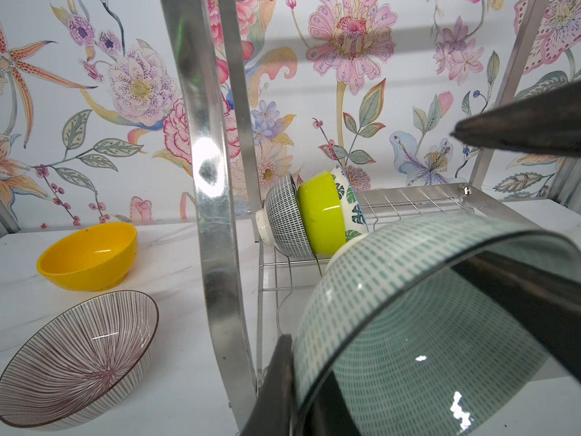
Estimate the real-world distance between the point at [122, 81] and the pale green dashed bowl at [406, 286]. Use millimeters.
541mm or so.
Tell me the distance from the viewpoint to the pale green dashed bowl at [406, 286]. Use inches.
It's about 2.2in away.
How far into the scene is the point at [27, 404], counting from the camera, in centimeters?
About 20.7cm from the camera.
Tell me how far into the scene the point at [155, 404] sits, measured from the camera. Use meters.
0.238m from the camera.
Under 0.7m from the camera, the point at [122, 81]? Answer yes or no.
yes
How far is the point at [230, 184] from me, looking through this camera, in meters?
About 0.143m from the camera.
